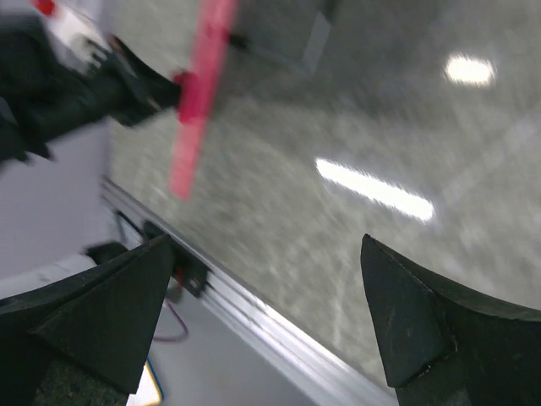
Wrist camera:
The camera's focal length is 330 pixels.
- Let me know the depth of point (423,191).
(A) 12.2 inches
(B) 4.7 inches
(C) 2.9 inches
(D) 7.6 inches
- A
- When you look at this picture and think about how far things are from the camera, which would you say is nearer, point (514,307) or point (431,44)?
(A) point (514,307)
(B) point (431,44)
- A
- How much distance separates the camera from point (147,54)?
(A) 36.2 inches
(B) 21.2 inches
- B
- Is point (467,353) less than 1 inch from the camera?
(A) Yes
(B) No
- B
- For this image, determine the depth of point (465,309).
(A) 1.3 inches
(B) 2.7 inches
- B
- how far away is point (116,74) from the camera in this shot
(A) 7.1 inches
(B) 14.6 inches
(C) 30.1 inches
(D) 62.2 inches
- B
